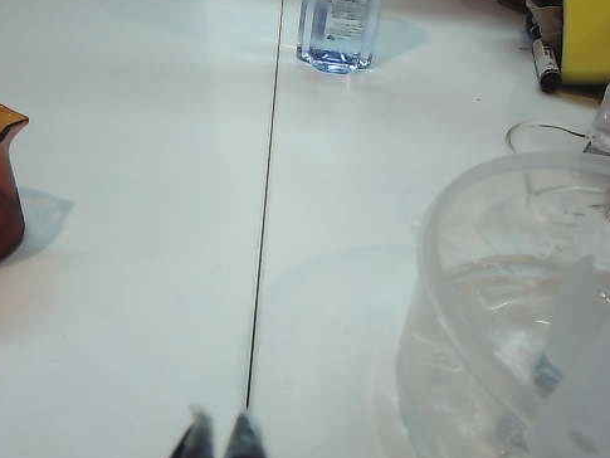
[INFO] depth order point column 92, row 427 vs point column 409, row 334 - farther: point column 409, row 334
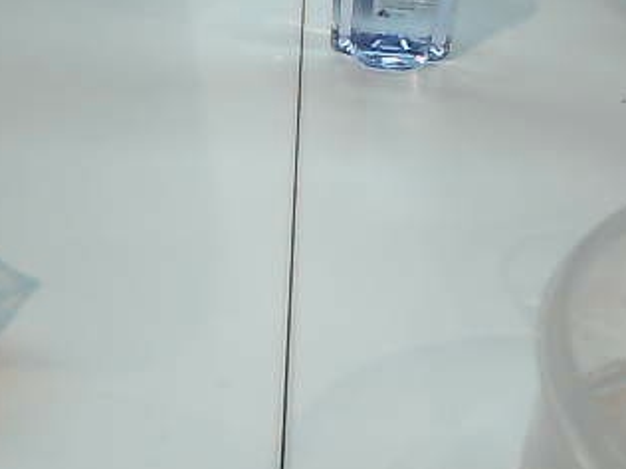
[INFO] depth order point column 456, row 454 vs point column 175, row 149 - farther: point column 175, row 149
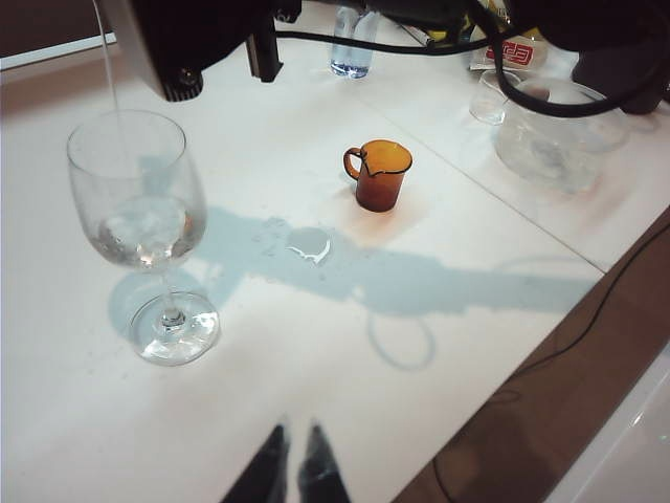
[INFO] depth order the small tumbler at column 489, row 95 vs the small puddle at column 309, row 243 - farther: the small tumbler
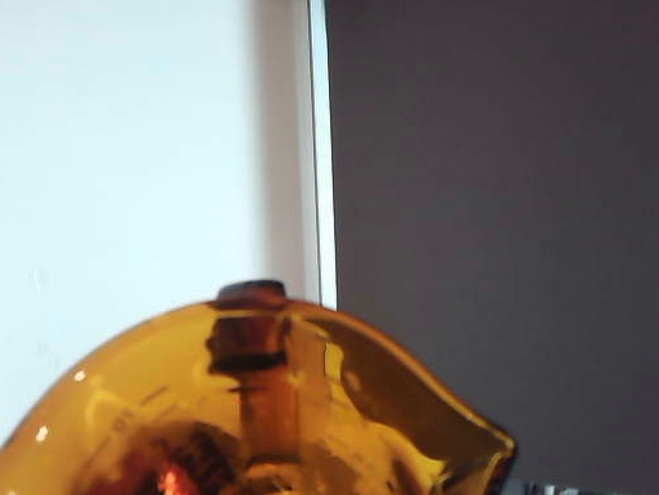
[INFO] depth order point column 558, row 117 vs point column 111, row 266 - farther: point column 558, row 117
